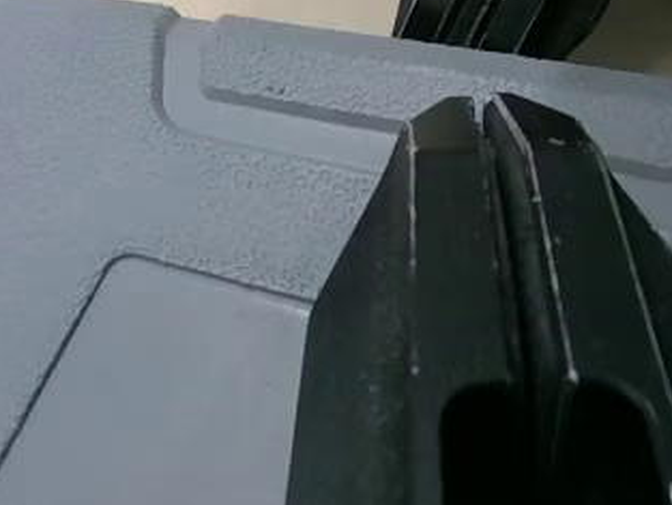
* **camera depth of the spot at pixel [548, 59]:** 13.9cm
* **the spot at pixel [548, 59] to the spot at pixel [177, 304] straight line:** 7.7cm
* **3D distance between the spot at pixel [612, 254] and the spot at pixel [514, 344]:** 1.2cm
